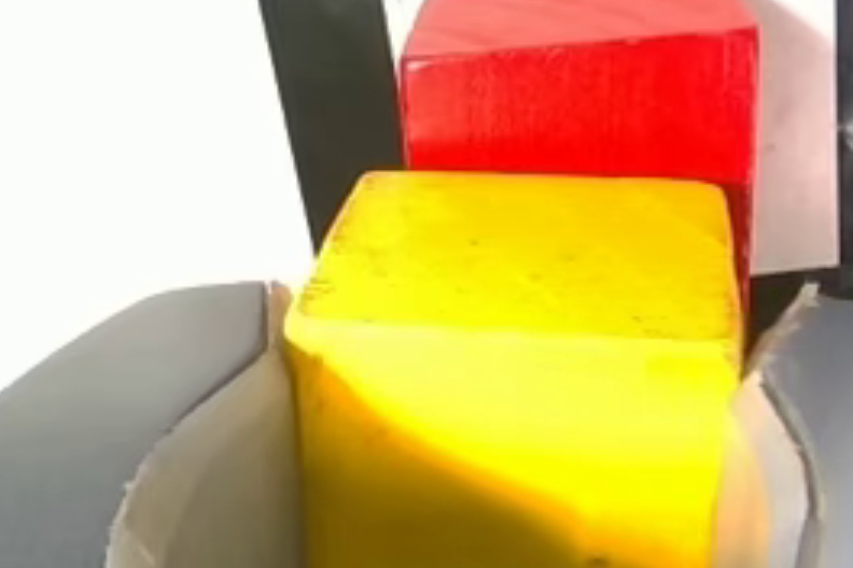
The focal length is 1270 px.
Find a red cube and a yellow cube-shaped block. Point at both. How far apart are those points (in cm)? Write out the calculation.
Red cube: pixel (615, 69), depth ≈ 13.5 cm
Yellow cube-shaped block: pixel (515, 343), depth ≈ 10.6 cm
Offset in the image plane ≈ 3.5 cm
Depth offset = 13.5 - 10.6 = 2.9 cm
Distance = √(offset in the image plane² + depth offset²) = √(3.5² + 2.9²) = 4.5 cm
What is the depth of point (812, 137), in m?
0.18
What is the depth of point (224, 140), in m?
0.19
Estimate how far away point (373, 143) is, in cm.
19.0
